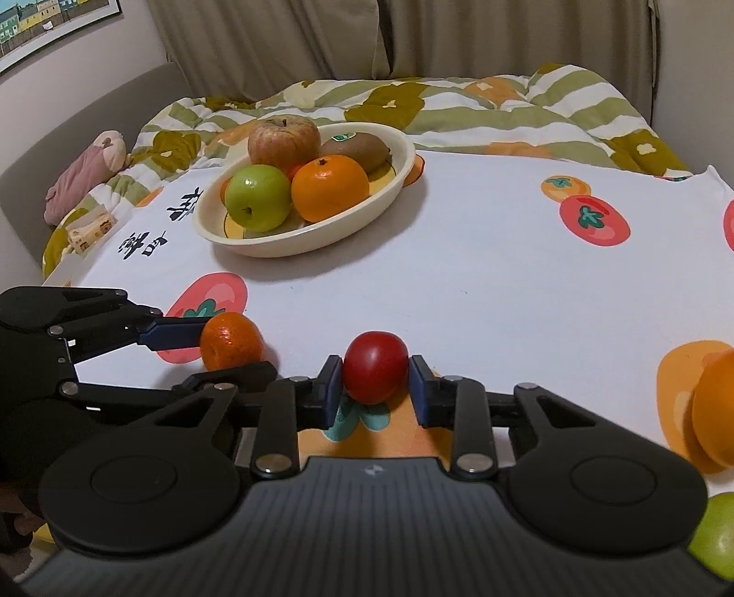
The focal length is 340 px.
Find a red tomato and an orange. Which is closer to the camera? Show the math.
Red tomato: pixel (375, 359), depth ≈ 13.9 cm
Orange: pixel (330, 185), depth ≈ 23.0 cm
Comparison: 13.9 < 23.0
Closer: red tomato
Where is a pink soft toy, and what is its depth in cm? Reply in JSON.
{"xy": [103, 158], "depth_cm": 82.8}
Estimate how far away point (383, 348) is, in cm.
14.2
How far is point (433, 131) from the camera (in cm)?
74.9
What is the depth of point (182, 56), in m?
1.26
